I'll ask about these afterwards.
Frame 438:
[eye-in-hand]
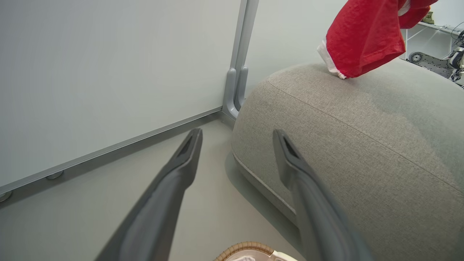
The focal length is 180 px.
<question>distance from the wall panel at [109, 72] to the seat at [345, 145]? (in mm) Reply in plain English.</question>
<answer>Around 475 mm.</answer>
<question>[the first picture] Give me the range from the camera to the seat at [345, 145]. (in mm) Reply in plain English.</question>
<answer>276 mm.</answer>
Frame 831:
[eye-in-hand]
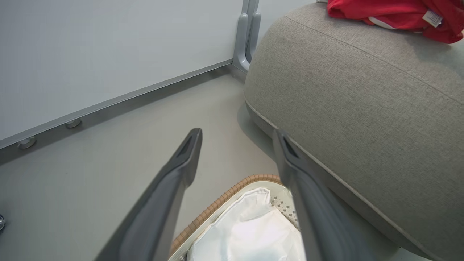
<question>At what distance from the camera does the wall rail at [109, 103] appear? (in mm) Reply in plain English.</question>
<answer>450 mm, roughly.</answer>
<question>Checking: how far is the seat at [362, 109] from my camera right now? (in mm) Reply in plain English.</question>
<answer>Close to 266 mm.</answer>
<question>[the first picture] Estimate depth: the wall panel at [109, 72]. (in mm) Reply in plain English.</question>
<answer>Its depth is about 371 mm.</answer>
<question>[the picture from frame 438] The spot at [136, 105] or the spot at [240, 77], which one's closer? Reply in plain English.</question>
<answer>I'd say the spot at [136, 105].</answer>
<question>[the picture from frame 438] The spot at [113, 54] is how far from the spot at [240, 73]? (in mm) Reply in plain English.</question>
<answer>Looks like 430 mm.</answer>
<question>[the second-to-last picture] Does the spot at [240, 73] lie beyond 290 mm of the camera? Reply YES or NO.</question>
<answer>YES</answer>
